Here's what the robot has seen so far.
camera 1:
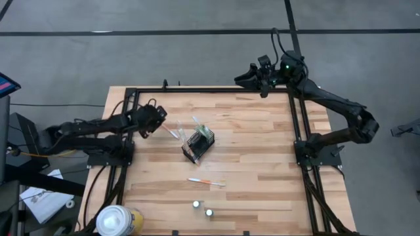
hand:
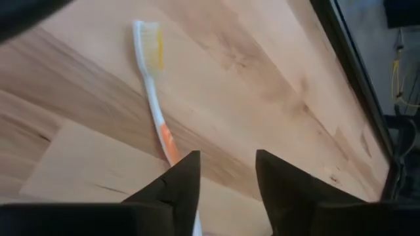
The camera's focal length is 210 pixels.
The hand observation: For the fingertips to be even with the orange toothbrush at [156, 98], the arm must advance 4.7 cm.
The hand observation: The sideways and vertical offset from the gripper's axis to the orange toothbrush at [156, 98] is 4.9 cm left and 1.9 cm up.
